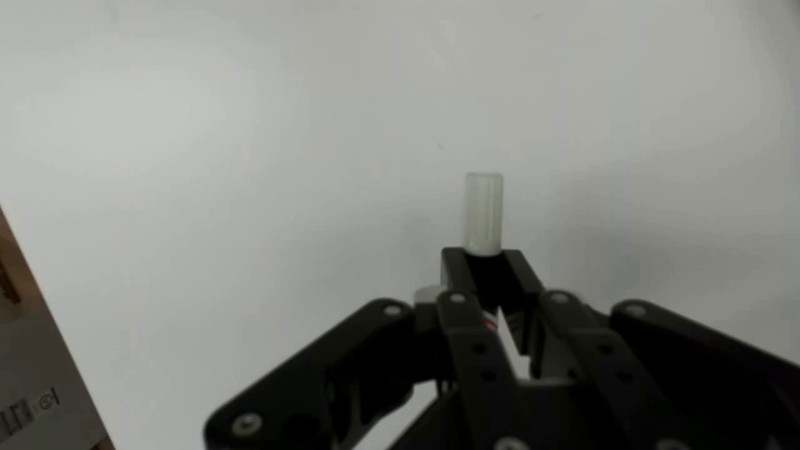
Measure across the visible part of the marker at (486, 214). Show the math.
Real size ~ 1.5 cm
Opposite edges: (464, 214), (503, 215)
Size in the image = sqrt((503 - 464)**2 + (215 - 214)**2) = 39 px
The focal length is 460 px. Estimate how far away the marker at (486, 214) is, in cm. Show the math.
Distance = focal length * real size / size in the image = 460 * 1.5 / 39 = 17.7 cm
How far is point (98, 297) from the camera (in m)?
0.311
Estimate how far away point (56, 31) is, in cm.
27.0
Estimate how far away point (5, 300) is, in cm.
108.9
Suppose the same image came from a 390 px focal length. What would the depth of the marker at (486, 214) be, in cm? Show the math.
Distance = focal length * real size / size in the image = 390 * 1.5 / 39 = 15.0 cm
